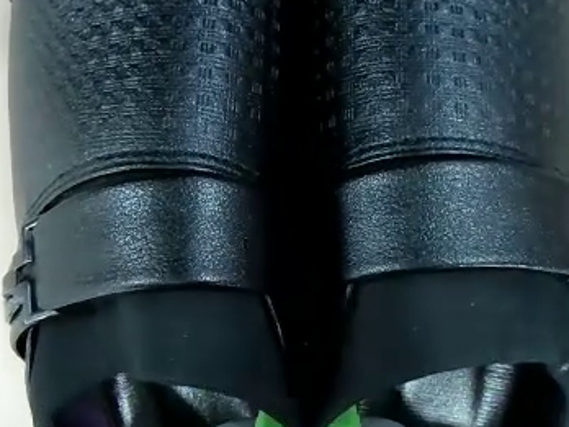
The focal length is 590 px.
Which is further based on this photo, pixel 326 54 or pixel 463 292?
pixel 326 54

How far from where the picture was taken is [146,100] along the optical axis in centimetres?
12.1

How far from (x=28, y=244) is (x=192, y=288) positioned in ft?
0.136

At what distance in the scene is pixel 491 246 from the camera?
0.357ft

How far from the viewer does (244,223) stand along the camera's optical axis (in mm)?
119

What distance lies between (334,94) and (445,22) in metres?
0.028

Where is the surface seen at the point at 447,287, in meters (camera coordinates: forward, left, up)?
(0.107, -0.030, -0.014)

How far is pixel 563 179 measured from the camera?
0.385 feet

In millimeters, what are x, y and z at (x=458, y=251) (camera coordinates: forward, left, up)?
(109, -33, -7)

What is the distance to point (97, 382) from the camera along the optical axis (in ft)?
0.362

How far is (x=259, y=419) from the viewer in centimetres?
11.2

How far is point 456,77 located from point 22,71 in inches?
4.08

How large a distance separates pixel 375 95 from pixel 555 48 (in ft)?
0.155

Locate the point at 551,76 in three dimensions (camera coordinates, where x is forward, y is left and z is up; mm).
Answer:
(123, -60, 32)

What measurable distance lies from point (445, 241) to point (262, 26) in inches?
2.47

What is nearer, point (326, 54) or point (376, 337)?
point (376, 337)

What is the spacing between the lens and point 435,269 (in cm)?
10.9

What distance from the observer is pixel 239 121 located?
0.406 ft

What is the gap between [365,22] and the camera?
12.3cm
